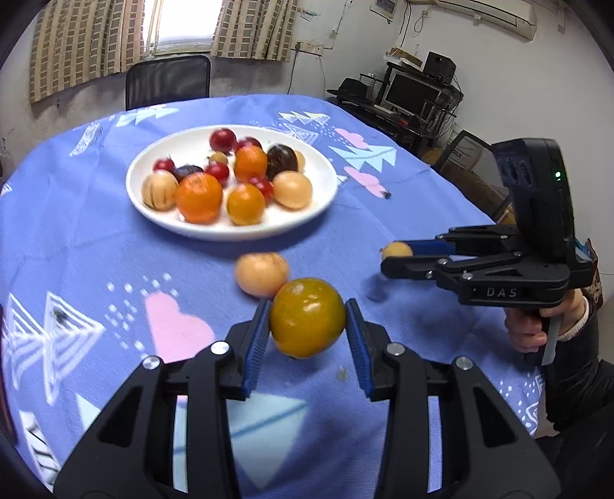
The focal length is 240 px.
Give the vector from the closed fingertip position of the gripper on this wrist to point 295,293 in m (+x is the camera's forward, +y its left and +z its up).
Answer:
(-0.025, 0.005, 0.012)

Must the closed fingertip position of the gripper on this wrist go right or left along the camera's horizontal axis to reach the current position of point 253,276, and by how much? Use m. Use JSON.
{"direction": "left", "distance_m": 0.038}

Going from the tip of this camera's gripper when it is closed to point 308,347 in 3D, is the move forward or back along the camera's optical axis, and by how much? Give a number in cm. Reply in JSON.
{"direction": "back", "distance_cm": 3.2}

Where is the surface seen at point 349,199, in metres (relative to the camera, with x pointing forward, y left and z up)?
(0.310, -0.057, 0.060)

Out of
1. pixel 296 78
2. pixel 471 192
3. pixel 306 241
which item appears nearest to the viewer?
pixel 306 241

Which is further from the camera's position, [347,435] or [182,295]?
[182,295]

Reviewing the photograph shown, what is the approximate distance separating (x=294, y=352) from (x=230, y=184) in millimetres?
227

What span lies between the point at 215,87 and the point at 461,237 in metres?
1.466

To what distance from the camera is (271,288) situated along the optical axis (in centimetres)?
16.7

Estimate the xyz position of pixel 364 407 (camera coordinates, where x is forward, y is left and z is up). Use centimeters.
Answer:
(13.2, -4.0, -11.4)

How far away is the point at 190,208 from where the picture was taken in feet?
0.624

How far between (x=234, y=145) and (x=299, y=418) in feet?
1.089

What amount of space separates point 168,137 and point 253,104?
1.074 feet

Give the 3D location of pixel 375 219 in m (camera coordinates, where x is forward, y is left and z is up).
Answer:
(0.290, -0.087, 0.031)

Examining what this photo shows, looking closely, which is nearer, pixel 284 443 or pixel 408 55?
pixel 284 443

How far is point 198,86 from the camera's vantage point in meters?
0.862

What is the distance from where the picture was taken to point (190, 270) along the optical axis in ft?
0.598

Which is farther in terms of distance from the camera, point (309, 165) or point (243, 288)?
point (309, 165)

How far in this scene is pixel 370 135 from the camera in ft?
1.649

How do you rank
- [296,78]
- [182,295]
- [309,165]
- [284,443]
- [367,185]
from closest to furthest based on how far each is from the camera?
1. [284,443]
2. [182,295]
3. [309,165]
4. [367,185]
5. [296,78]

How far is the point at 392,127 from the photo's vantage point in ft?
4.032

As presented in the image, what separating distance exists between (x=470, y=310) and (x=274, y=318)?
23.2 centimetres

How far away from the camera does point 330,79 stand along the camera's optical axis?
1.409 metres

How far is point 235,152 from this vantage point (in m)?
0.279

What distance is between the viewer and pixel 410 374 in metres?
0.060

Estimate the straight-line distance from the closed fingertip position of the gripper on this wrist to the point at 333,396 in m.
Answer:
0.072

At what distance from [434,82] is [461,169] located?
0.636 m
